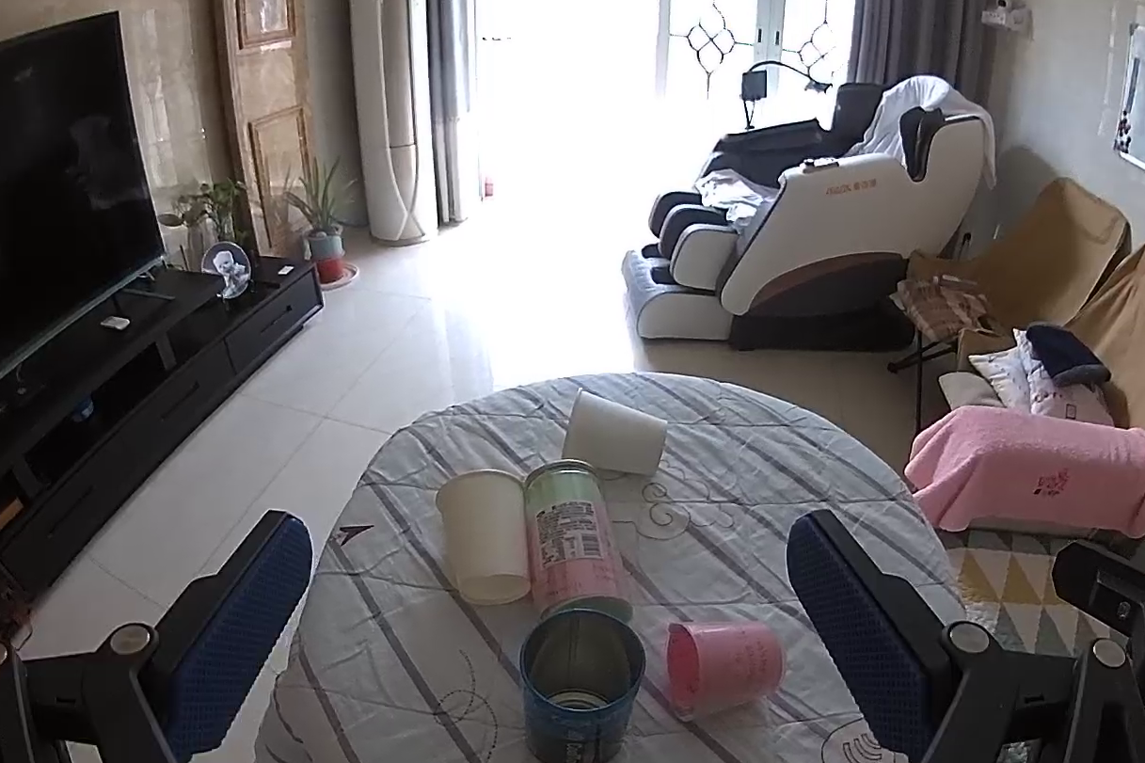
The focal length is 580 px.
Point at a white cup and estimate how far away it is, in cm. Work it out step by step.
Position in the image: (617, 436)
Edges: (569, 423), (661, 456)
Apparent size = sqrt((661 - 569)**2 + (456 - 423)**2) = 98 px
Physical size ~ 8.8 cm
Distance from the camera = focal length * physical size / apparent size = 580 * 8.8 / 98 = 52.1 cm
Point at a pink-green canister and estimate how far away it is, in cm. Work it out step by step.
Position in the image: (575, 539)
Edges: (529, 554), (612, 536)
Apparent size = sqrt((612 - 529)**2 + (554 - 536)**2) = 85 px
Physical size ~ 6.2 cm
Distance from the camera = focal length * physical size / apparent size = 580 * 6.2 / 85 = 42.3 cm
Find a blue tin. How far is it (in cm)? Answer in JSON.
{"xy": [582, 690], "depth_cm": 35.0}
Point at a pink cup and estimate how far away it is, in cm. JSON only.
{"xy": [725, 668], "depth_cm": 31.1}
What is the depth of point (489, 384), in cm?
185.9
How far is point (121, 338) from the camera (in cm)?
133.3
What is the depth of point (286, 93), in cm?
210.8
